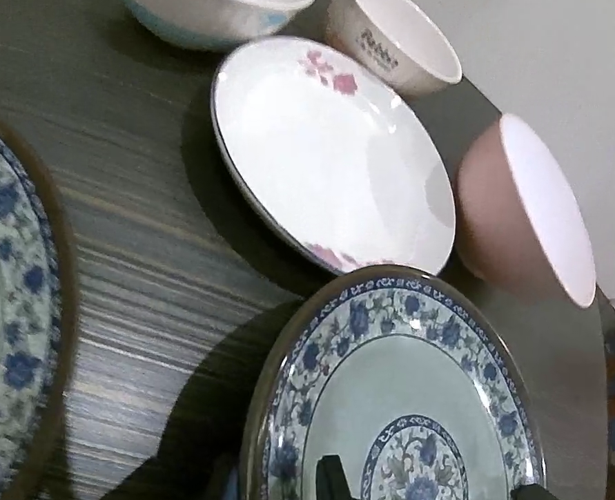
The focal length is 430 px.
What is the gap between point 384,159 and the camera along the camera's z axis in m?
0.281

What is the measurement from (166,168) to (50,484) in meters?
0.147

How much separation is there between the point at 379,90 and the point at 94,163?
0.634 feet

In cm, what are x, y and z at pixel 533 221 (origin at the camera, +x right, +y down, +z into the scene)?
(13.3, -2.3, 22.9)

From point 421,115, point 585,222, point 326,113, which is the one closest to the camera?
point 326,113

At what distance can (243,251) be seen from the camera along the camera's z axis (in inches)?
7.98

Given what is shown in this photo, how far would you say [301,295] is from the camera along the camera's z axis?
21.3cm

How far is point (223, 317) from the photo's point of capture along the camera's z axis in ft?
0.603

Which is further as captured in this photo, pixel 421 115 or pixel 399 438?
pixel 421 115

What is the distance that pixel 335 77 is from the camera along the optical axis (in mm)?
273

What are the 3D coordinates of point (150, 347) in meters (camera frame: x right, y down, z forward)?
(-0.062, 0.037, 0.158)

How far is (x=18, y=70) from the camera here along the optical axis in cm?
16.8

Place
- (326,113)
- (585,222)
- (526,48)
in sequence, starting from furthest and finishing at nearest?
1. (585,222)
2. (526,48)
3. (326,113)

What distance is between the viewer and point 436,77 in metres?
0.273

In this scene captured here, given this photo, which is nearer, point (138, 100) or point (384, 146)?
point (138, 100)

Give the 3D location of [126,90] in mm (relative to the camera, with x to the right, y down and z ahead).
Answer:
(-90, -88, 199)

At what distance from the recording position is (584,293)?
0.858 feet

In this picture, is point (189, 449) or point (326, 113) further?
point (326, 113)

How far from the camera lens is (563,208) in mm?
308

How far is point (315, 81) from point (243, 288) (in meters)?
0.150

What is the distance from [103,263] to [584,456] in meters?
0.506

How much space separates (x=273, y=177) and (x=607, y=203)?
64.4 centimetres

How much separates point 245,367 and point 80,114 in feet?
0.476
